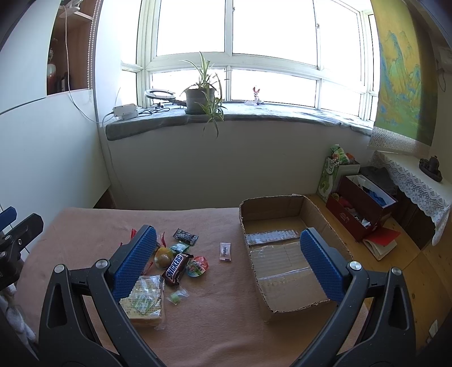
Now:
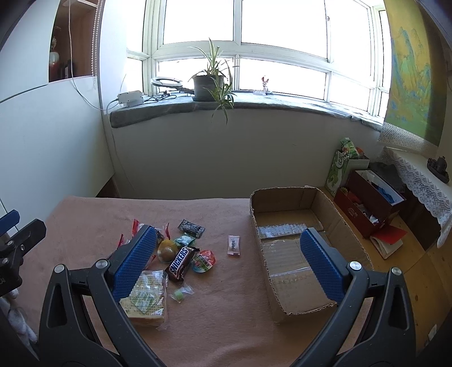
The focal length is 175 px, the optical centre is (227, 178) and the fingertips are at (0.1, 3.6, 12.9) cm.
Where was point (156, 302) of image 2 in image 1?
[154, 304]
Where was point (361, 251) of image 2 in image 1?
[346, 254]
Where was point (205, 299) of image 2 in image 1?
[199, 301]
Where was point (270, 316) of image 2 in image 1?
[259, 316]
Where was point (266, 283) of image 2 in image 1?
[255, 285]
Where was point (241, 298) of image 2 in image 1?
[232, 300]
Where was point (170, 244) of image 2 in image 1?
[166, 251]
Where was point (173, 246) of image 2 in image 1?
[169, 253]
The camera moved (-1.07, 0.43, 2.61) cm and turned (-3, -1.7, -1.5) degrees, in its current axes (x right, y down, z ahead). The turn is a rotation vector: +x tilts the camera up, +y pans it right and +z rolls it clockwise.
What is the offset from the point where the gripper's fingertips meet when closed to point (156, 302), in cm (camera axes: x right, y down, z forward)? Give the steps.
Match in image 1: (154, 304)
Lens distortion: too large to triangulate
Depth ≈ 17.8 cm
Right of the camera ≈ -9.7 cm
Down from the camera ≈ 17.1 cm
From the fingertips = (right, down, depth) - fingertips = (-9.7, 17.1, 17.8) - (0.1, 3.6, 12.9) = (-9.8, 13.5, 4.9) cm
Would closing now pinch that exact spot? no
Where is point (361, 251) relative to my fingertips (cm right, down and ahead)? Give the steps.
Match in image 1: (346, 254)
Lens distortion: too large to triangulate
Depth ≈ 21.0 cm
Right of the camera ≈ 22.8 cm
Down from the camera ≈ 12.4 cm
From the fingertips = (right, down, depth) - fingertips = (22.8, 12.4, 21.0) - (0.1, 3.6, 12.9) = (22.7, 8.8, 8.1) cm
Would closing now pinch that exact spot? no
